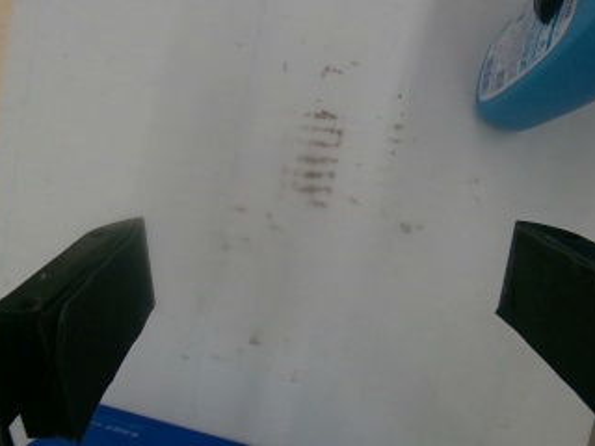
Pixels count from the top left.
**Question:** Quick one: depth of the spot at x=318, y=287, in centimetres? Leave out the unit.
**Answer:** 30.7

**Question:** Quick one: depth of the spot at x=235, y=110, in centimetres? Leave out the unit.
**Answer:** 30.8

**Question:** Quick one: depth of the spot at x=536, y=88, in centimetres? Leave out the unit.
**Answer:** 21.3

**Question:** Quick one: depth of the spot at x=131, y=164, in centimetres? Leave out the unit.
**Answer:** 31.6

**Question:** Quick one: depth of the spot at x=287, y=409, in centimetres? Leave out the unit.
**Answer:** 31.2

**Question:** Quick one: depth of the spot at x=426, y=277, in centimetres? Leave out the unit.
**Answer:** 30.2

